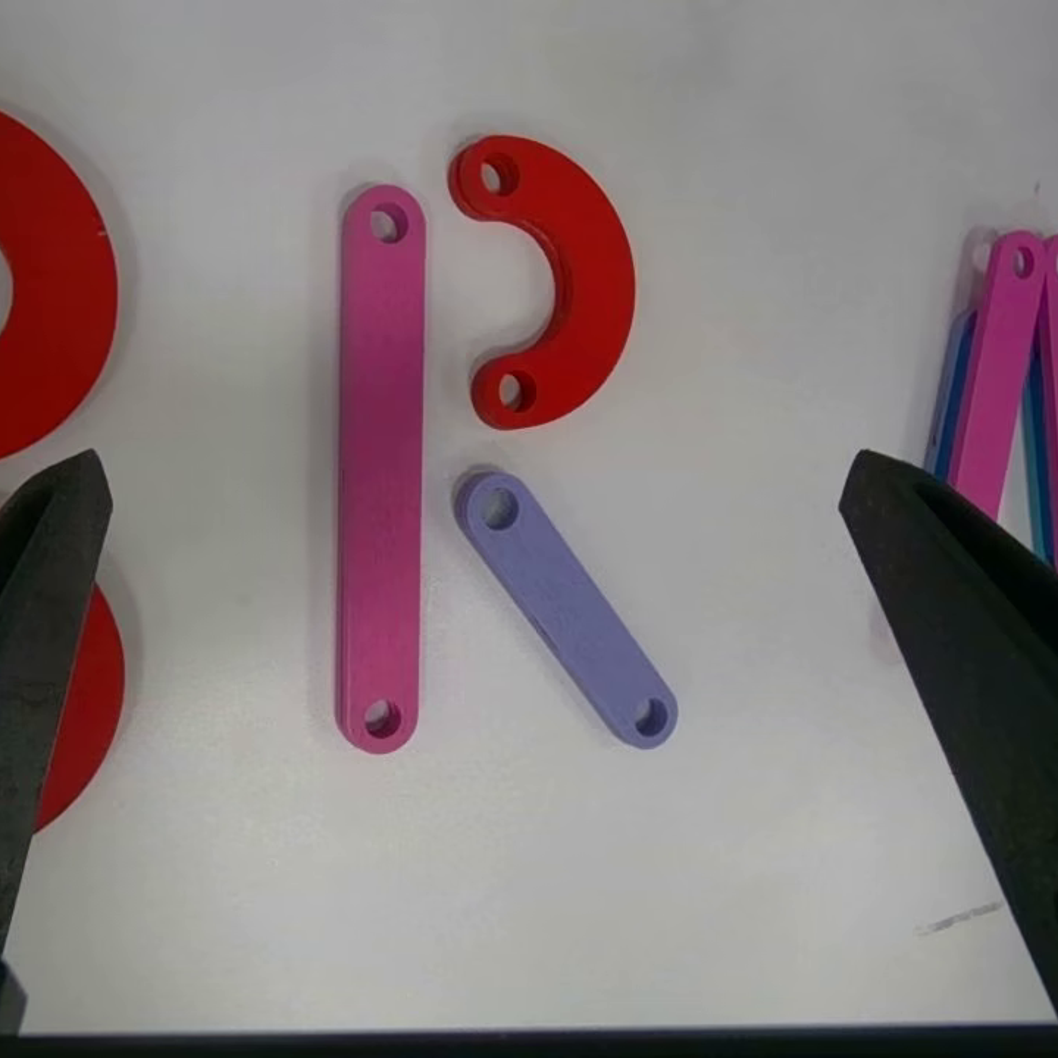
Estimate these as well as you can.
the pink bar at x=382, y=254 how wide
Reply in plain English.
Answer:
The physical width of the pink bar at x=382, y=254 comes out to 1.9 cm.
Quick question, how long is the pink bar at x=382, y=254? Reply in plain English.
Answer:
Judging from the image, the pink bar at x=382, y=254 is about 12.9 cm long.
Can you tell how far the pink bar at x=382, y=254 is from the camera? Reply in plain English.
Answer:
The pink bar at x=382, y=254 sits 21.4 cm from the camera.
